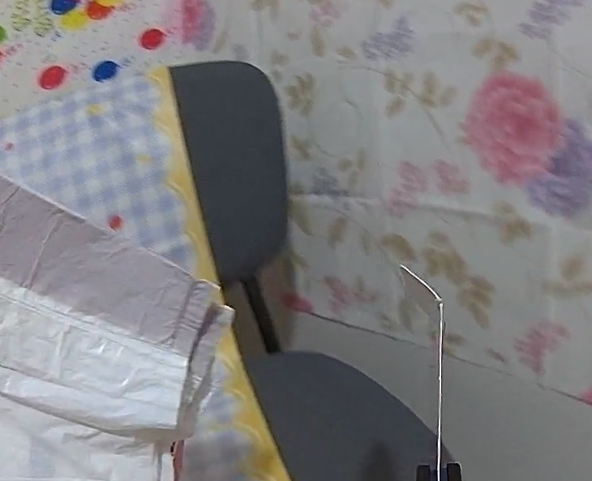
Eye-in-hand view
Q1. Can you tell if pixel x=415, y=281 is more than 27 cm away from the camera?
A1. Yes

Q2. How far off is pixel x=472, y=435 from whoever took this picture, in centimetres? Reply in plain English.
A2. From the viewpoint of this photo, pixel x=472, y=435 is 58.3 cm away.

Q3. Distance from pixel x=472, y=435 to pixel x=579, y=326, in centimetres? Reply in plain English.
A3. As the crow flies, pixel x=579, y=326 to pixel x=472, y=435 is 23.5 cm.

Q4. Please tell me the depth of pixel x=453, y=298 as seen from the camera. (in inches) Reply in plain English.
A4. In camera coordinates, pixel x=453, y=298 has a depth of 21.9 in.

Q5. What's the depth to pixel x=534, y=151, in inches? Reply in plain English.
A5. In this image, the depth of pixel x=534, y=151 is roughly 17.2 in.

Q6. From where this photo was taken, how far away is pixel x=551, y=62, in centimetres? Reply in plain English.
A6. The distance between the lens and pixel x=551, y=62 is 40.3 cm.

